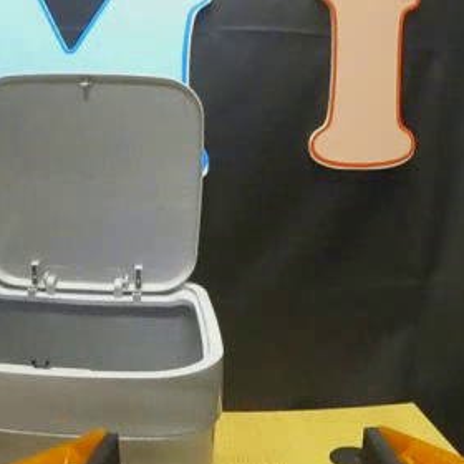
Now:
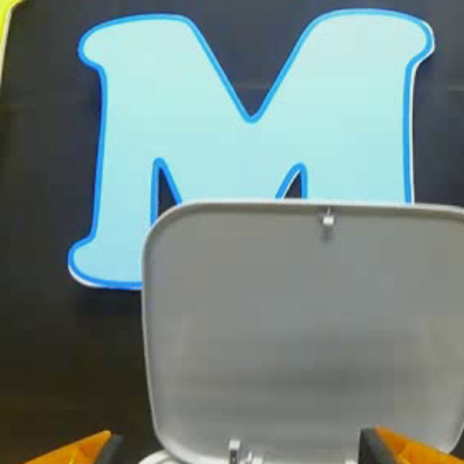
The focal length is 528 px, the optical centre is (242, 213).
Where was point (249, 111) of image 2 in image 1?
[68, 46]
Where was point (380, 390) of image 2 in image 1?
[129, 217]
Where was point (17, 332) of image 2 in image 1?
out of view
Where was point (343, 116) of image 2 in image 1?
[137, 49]
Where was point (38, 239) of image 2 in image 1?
out of view
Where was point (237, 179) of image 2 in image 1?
hidden
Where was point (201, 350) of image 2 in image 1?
[8, 183]
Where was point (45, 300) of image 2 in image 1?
out of view
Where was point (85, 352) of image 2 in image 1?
out of view
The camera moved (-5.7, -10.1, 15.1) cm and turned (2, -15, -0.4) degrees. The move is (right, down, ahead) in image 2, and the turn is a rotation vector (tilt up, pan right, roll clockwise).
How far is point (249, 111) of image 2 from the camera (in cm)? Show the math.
In image 1: (68, 46)
Lens distortion: too large to triangulate
Depth by eye ≈ 47.8 cm
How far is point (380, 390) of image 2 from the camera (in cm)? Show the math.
In image 1: (129, 217)
Lens distortion: too large to triangulate
Depth by eye ≈ 27.9 cm
